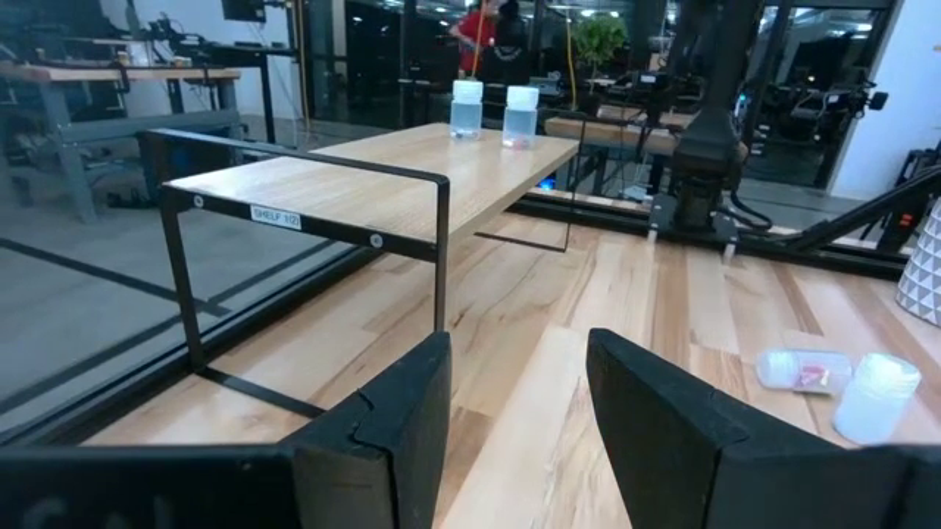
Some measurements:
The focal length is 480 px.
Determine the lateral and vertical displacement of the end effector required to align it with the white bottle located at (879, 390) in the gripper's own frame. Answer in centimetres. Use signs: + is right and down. [26.7, 13.3]
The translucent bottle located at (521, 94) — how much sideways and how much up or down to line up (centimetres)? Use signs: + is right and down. [3.5, -5.8]
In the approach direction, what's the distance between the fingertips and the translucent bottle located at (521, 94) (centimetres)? 41.8
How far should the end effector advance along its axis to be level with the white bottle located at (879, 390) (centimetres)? 18.0
